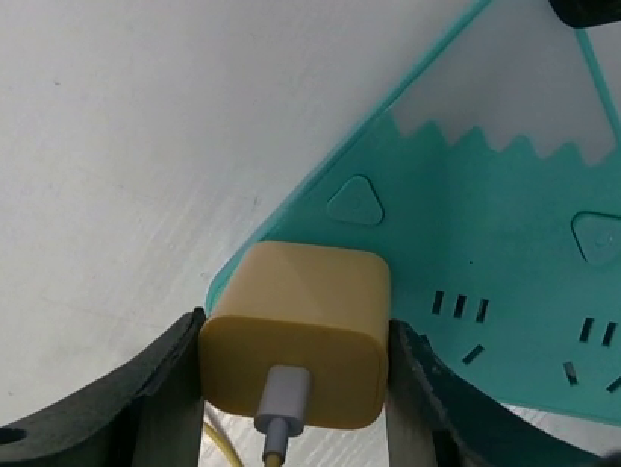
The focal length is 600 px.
Of the pair pixel (78, 425) and pixel (446, 82), the one farther out is pixel (446, 82).
The distance from the camera to pixel (259, 275) comes out to 14.4 cm.
The distance between the lens and pixel (393, 438) is 13.0 cm.
Seen from the camera, pixel (327, 143) lies further off than pixel (427, 128) by about 4.7 cm.
